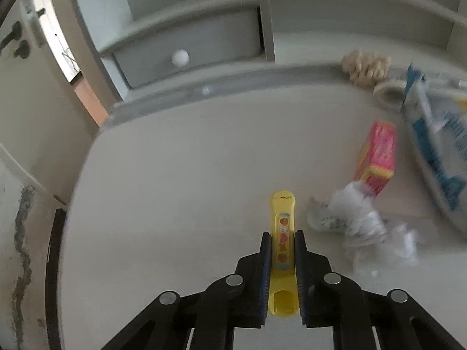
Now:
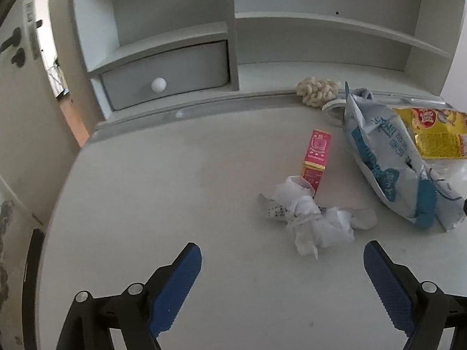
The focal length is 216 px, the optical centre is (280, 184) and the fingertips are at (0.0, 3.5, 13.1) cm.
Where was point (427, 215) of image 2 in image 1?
out of view
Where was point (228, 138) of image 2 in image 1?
[268, 119]
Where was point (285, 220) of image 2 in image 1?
[342, 234]
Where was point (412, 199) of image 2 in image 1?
out of view
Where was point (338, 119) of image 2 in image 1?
[390, 102]
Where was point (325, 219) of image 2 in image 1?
[391, 242]
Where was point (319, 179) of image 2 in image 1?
[384, 185]
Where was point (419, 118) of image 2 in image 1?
out of view
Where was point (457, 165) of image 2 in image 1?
out of view
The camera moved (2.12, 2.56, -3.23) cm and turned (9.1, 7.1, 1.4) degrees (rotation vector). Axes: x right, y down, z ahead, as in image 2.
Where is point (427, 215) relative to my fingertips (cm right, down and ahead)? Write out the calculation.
In image 1: out of view, so can't triangulate
Depth ~ 14.8 cm
Right of the camera ~ 12.2 cm
Down from the camera ~ 2.5 cm
From the fingertips = (right, down, depth) - fingertips = (12.2, 2.5, 14.8) - (0.0, 3.5, 13.1) = (12.2, -1.0, 1.7) cm
Is that point where the fingertips would close? no
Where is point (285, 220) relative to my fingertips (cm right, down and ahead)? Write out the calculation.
In image 1: (342, 234)
Lens distortion: small
With the camera's turn undone = (342, 234) rotated by (-9.1, -7.1, -1.4) degrees = (318, 269)
Parallax in y = 269 - 220 = 49 px
Pixels from centre = 269 - 184 = 85 px
Depth = (focal length * move down - pixels from centre * move ahead) / parallax = (216 * 2.56 - 85 * (-3.23)) / 49 = (552.96 - (-274.55)) / 49 = 827.51 / 49 = 16.9 cm
Right of the camera = (x - centre x) * depth / focal length = (285 - 280) * 16.9 / 216 = 0.4 cm
Down from the camera = (y - centre y) * depth / focal length = (220 - 184) * 16.9 / 216 = 2.8 cm
From the fingertips = (right, down, depth) - fingertips = (0.4, 2.8, 16.9) - (0.0, 3.5, 13.1) = (0.4, -0.7, 3.8) cm
Is that point where the fingertips would close? no
